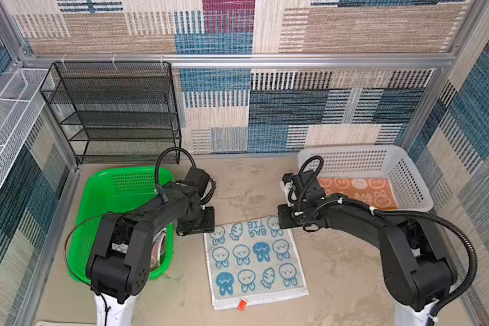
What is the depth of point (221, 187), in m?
1.151
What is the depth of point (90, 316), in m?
0.604
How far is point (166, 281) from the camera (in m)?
0.938
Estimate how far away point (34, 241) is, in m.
1.021
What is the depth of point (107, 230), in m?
0.581
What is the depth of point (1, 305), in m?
0.862
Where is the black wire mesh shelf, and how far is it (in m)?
(113, 112), 1.116 m
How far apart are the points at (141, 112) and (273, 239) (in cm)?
58.5
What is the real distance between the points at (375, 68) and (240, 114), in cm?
42.9
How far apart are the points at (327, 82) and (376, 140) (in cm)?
32.7
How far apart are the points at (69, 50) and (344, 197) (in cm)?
82.4
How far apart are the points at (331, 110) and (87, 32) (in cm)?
76.9
